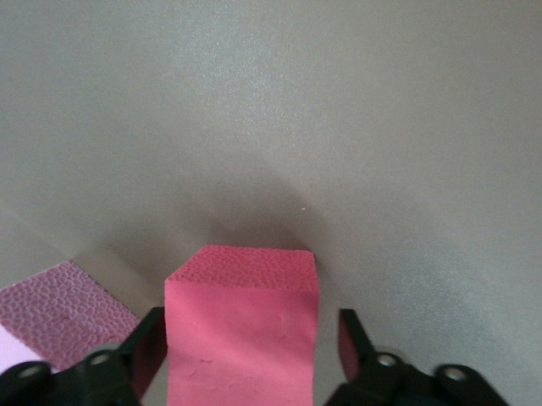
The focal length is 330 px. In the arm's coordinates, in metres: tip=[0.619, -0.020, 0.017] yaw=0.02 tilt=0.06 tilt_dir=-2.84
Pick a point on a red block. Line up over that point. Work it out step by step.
Red block: at (240, 326)
Where the gripper would land: (253, 330)
Gap right in the image ≈ -0.001 m
Gap up in the image ≈ 0.020 m
Image right, in the arm's axes = (cos(yaw), sin(yaw)) = (cos(0.02), sin(0.02)) = (1.000, 0.020)
Image up, in the arm's axes = (-sin(yaw), cos(yaw)) = (-0.020, 1.000)
Move = gap right · image right + gap up · image up = -0.001 · (1.000, 0.020) + 0.020 · (-0.020, 1.000) = (-0.001, 0.020) m
Goal = tip + move = (0.619, -0.020) + (-0.001, 0.020) = (0.618, 0.000) m
Distance to move = √((-0.001)² + 0.020²) = 0.02002 m
Lined up before the move (within 0.02 m)? 0.02002 ≥ 0.02, so no
